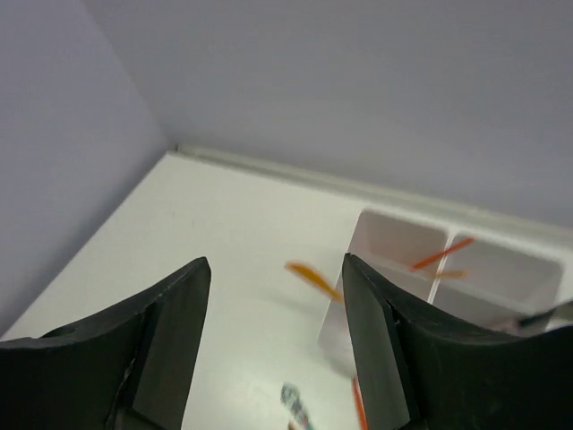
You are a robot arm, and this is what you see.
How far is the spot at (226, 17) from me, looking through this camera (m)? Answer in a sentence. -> In this image, the depth of the spot at (226, 17) is roughly 0.455 metres.
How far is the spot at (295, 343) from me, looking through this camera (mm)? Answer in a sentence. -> The camera sees the spot at (295, 343) at a depth of 445 millimetres.
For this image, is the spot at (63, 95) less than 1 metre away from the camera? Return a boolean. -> True
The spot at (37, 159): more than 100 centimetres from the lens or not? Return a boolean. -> False
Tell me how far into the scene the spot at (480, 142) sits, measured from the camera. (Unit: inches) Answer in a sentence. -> The z-distance from the camera to the spot at (480, 142) is 16.7 inches.
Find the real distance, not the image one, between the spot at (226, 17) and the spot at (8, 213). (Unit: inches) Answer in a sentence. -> From the spot at (226, 17) to the spot at (8, 213) it is 17.6 inches.
